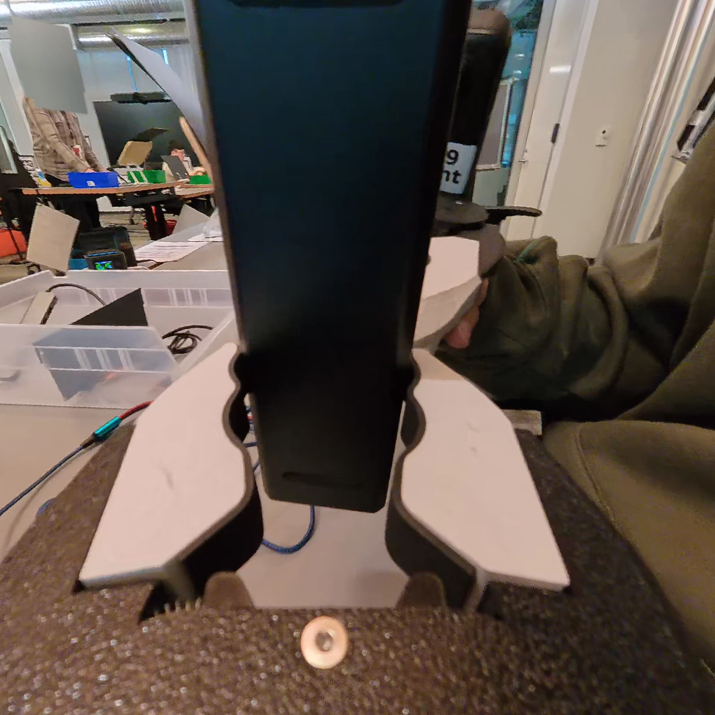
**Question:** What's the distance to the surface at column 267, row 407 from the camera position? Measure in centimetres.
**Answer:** Its depth is about 11.8 cm.

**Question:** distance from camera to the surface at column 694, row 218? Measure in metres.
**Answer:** Around 0.294 m.

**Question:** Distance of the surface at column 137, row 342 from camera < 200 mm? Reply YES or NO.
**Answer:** NO

